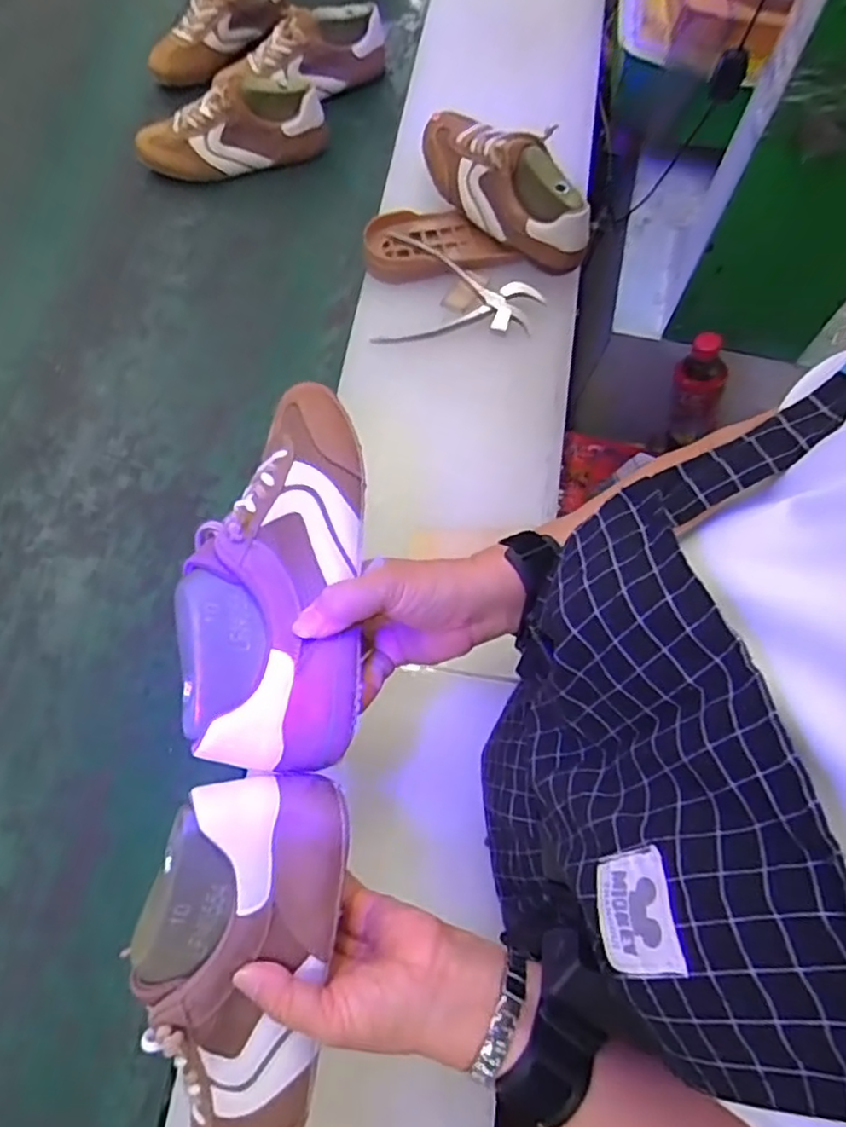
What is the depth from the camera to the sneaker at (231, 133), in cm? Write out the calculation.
Edge pixels: (136, 149), (322, 105)
Actual size parallel to the image plane ~ 24.7 cm
Apparent size = sqrt((322 - 136)**2 + (149 - 105)**2) = 191 px
Focal length ~ 660 px
Depth = focal length * actual size / apparent size = 660 * 24.7 / 191 = 85.4 cm
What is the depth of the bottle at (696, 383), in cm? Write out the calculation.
Edge pixels: (705, 331), (693, 441)
Actual size parallel to the image plane ~ 14.2 cm
Apparent size = sqrt((705 - 693)**2 + (441 - 331)**2) = 111 px
Depth = focal length * actual size / apparent size = 660 * 14.2 / 111 = 84.4 cm
